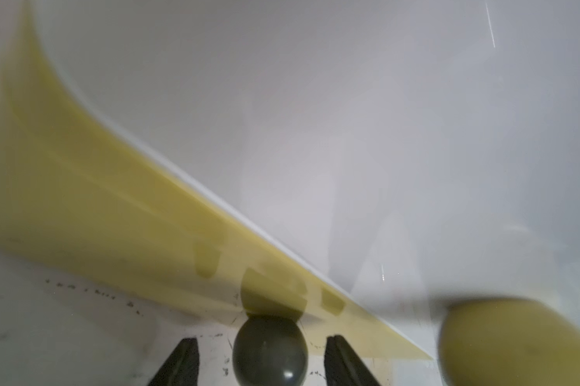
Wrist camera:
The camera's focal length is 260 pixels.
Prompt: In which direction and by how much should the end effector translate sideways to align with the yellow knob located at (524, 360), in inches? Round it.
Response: right 2 inches

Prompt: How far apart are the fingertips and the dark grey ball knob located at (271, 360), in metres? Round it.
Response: 0.01 metres

